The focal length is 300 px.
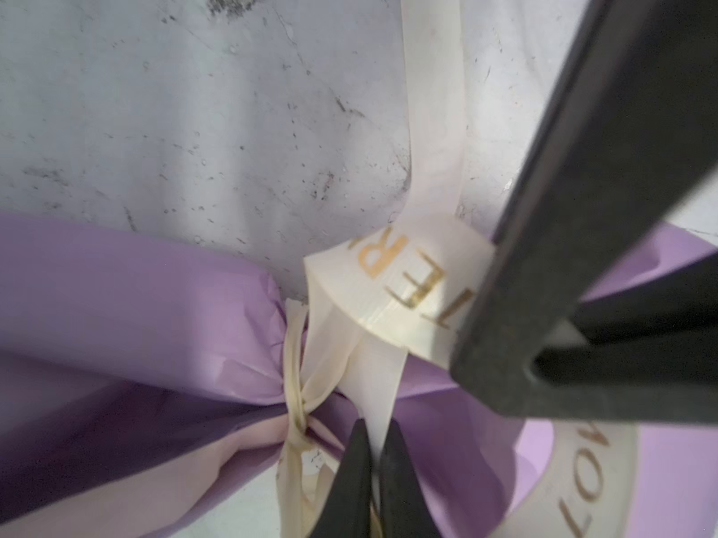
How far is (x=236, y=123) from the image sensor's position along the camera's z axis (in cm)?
14.5

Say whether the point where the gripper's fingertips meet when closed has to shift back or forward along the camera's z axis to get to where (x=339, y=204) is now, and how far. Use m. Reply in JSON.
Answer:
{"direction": "forward", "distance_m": 0.054}

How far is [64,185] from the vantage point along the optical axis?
154mm

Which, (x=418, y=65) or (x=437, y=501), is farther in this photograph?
(x=418, y=65)

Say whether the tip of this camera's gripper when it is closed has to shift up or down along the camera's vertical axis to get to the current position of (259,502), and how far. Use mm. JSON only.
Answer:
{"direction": "down", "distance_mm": 76}

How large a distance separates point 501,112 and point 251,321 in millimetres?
138

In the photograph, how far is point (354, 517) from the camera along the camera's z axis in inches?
2.42

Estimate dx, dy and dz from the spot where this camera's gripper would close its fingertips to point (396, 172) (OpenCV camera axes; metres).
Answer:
(0.013, -0.093, 0.050)

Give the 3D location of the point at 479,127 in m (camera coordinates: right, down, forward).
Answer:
(0.057, -0.062, 0.139)

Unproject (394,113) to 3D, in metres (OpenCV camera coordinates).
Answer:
(0.017, -0.068, 0.140)

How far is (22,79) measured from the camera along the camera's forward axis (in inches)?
5.77

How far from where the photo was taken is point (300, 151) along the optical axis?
0.146m

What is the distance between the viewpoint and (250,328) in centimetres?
10.5

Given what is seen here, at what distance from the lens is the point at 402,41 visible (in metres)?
0.135

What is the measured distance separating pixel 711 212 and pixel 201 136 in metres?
0.252

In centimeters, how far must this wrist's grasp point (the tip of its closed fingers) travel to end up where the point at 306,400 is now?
2.5

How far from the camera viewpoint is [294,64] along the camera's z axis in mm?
139

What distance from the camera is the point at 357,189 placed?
0.483 ft

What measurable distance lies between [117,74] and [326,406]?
0.164 m

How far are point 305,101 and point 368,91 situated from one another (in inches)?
1.16

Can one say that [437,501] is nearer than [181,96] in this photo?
Yes

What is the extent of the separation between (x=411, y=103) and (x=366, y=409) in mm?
123

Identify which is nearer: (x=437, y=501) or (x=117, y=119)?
(x=437, y=501)

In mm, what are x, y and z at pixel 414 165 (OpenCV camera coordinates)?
(27, -46, 144)

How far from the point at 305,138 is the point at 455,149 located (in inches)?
2.79
